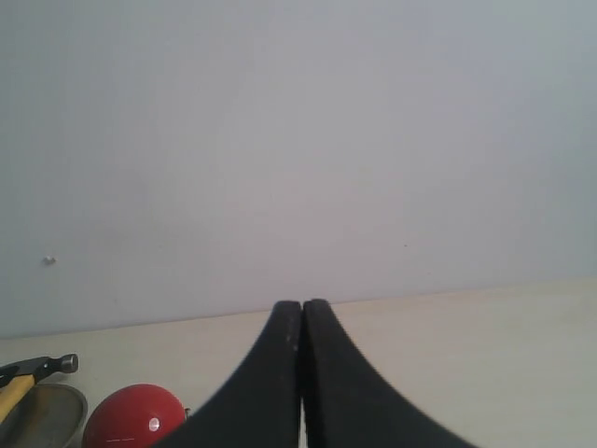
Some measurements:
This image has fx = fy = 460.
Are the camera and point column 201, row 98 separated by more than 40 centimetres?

Yes

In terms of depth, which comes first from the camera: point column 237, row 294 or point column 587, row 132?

Point column 587, row 132

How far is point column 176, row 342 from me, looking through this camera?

67.6 centimetres

